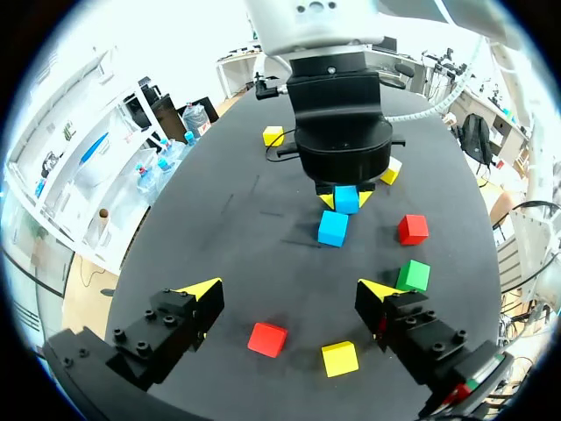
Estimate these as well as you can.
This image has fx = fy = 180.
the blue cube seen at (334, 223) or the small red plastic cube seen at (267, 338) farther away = blue cube
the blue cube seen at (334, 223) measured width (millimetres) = 30
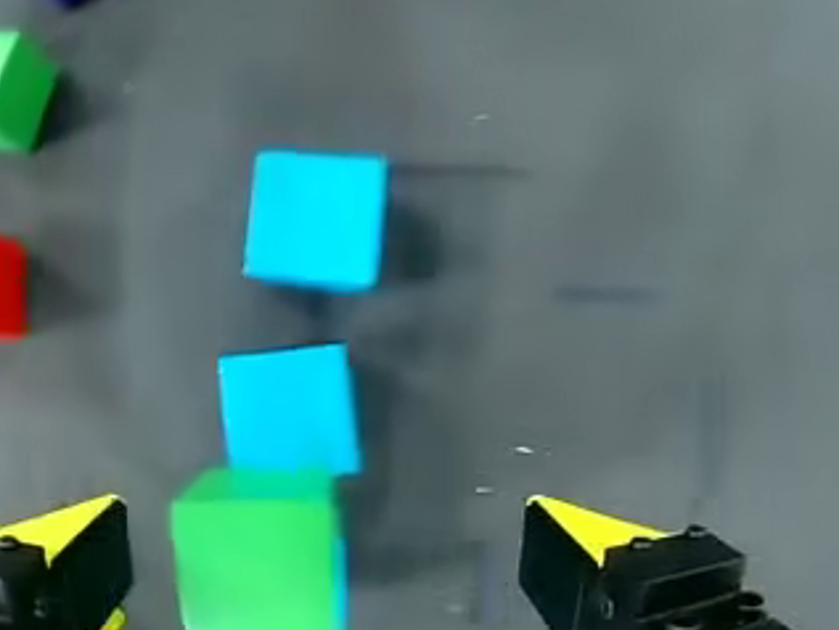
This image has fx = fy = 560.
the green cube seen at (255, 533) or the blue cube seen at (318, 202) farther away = blue cube
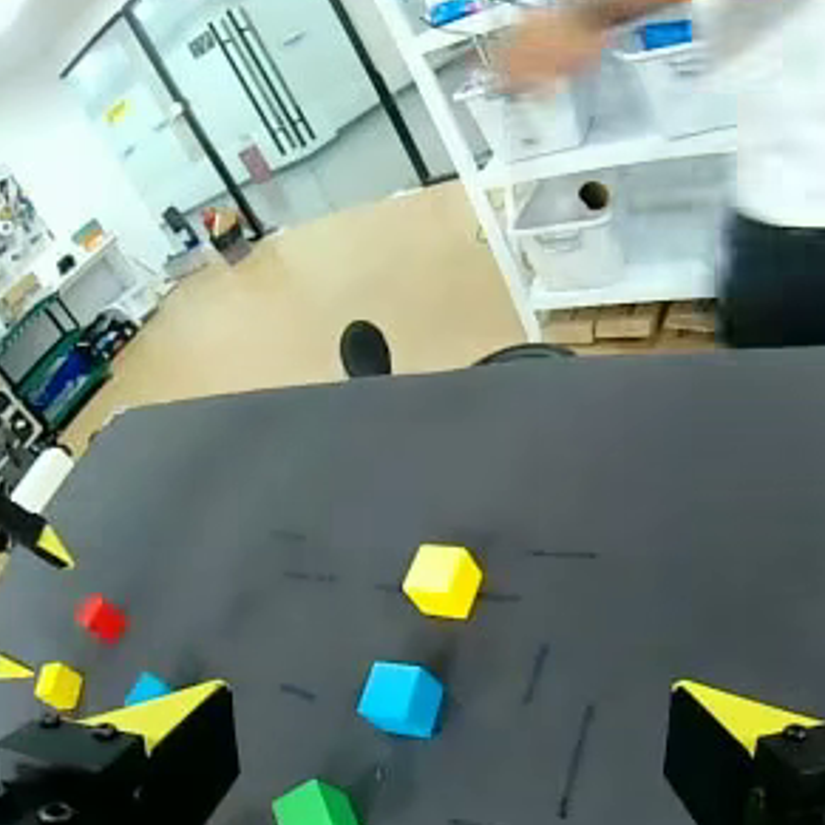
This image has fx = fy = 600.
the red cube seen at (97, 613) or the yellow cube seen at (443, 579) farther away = red cube
